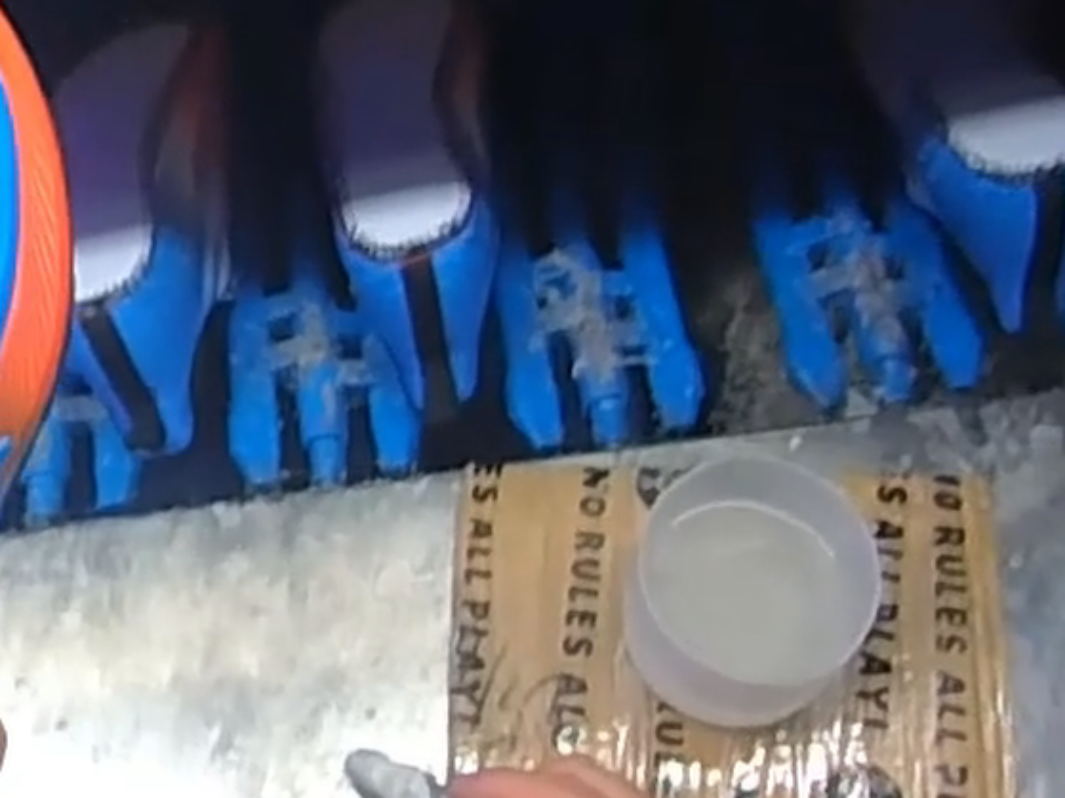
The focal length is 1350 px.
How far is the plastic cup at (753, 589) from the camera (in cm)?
55.0
